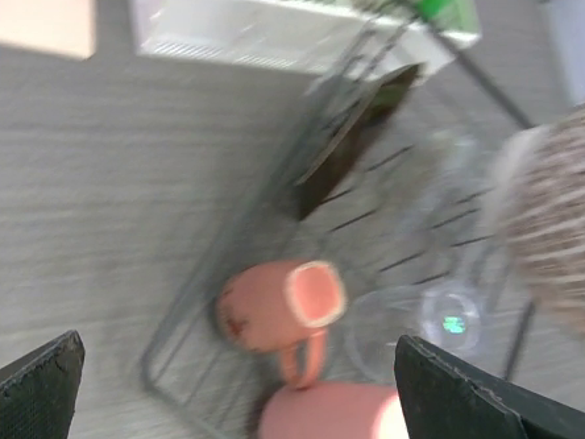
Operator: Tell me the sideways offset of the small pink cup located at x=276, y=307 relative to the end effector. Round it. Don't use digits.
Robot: two centimetres to the right
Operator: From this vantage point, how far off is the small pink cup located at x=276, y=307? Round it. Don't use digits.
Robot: thirty-four centimetres
